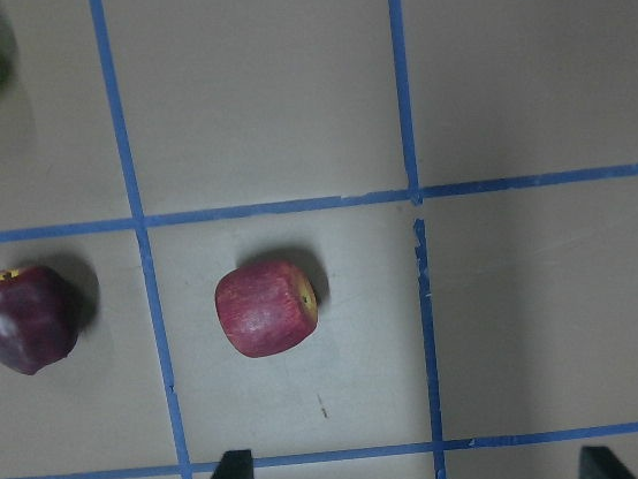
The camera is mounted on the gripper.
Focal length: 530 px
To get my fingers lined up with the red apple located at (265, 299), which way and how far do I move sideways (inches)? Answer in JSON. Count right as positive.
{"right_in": -3.8}

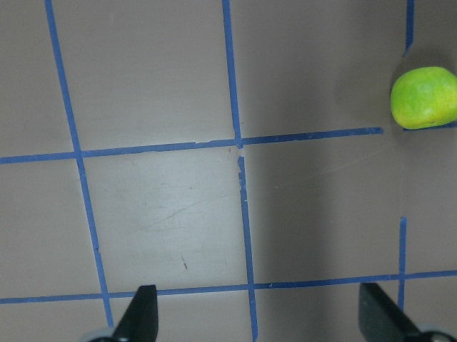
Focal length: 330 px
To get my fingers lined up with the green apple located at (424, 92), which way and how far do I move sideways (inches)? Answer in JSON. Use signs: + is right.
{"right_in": 8.6}

